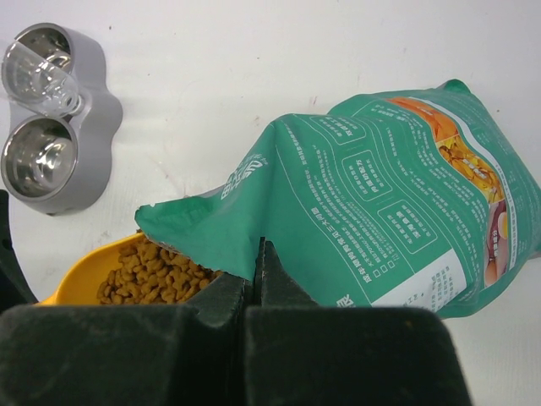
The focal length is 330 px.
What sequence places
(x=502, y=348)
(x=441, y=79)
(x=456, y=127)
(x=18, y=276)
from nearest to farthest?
(x=18, y=276), (x=456, y=127), (x=502, y=348), (x=441, y=79)

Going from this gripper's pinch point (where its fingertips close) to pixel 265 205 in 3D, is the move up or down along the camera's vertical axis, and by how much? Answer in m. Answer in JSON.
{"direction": "up", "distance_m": 0.019}

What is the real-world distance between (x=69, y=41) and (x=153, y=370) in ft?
2.030

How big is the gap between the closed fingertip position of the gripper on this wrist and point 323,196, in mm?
64

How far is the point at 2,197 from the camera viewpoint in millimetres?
232

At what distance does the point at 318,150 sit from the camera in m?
0.206

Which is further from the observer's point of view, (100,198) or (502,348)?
(100,198)

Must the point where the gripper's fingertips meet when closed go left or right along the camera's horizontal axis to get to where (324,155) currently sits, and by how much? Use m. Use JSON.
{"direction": "right", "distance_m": 0.038}

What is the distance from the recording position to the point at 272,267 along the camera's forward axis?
0.368 ft

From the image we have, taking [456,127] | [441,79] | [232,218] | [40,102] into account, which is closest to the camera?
[232,218]

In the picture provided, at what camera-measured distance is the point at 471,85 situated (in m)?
0.424

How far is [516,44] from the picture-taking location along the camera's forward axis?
1.376ft

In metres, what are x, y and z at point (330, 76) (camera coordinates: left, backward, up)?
(-0.080, -0.464, 0.180)

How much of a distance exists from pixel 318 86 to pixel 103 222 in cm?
37.8

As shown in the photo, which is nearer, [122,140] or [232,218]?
[232,218]

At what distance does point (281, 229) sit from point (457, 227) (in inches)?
4.80

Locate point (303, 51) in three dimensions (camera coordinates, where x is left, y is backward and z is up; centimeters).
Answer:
(-4.5, -47.7, 22.2)

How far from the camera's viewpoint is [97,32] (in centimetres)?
55.7

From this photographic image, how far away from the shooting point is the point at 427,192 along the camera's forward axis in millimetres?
224

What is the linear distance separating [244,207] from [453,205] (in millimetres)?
157

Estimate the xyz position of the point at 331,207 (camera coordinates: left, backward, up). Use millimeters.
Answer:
(-35, -195, -2)

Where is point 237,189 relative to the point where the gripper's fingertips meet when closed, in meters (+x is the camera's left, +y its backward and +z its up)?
(0.011, -0.011, 0.027)

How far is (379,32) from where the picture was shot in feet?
1.503

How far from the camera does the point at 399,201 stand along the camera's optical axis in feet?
0.694

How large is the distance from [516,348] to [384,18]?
451mm

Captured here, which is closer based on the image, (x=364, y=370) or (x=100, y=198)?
(x=364, y=370)

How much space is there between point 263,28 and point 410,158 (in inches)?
14.36
